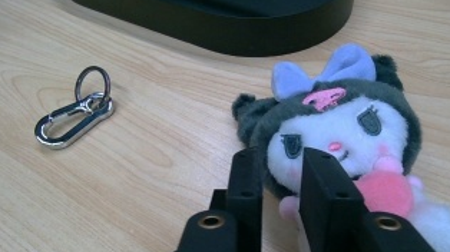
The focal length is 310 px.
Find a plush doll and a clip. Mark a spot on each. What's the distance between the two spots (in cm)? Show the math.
Plush doll: pixel (340, 112), depth ≈ 12.4 cm
Clip: pixel (95, 105), depth ≈ 20.0 cm
Gap in the image plane ≈ 13.8 cm
Depth gap = 20.0 - 12.4 = 7.6 cm
Straight-line distance = sqrt(gap in the image plane^2 + depth gap^2) = sqrt(13.8^2 + 7.6^2) = 15.8 cm
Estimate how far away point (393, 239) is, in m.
0.065
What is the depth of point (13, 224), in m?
0.158
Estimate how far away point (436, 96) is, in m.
0.192
